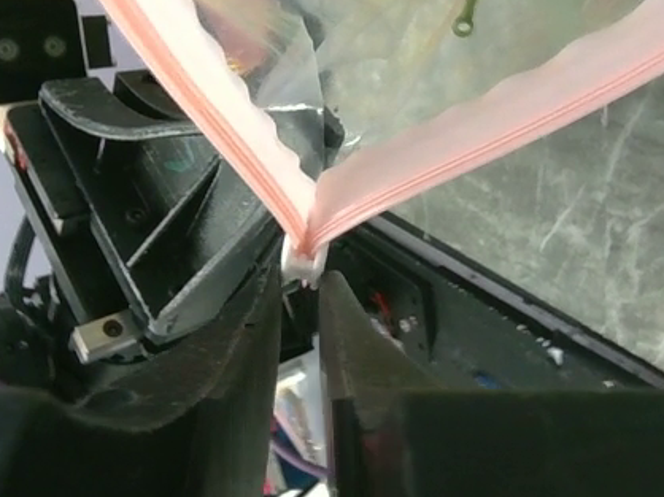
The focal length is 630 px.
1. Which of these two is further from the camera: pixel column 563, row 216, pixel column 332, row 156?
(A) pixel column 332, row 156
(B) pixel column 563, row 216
B
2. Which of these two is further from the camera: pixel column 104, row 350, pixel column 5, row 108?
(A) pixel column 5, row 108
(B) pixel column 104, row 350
A
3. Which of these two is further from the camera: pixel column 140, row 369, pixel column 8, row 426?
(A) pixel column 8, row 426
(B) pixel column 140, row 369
B
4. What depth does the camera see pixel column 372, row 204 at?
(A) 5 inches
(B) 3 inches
A
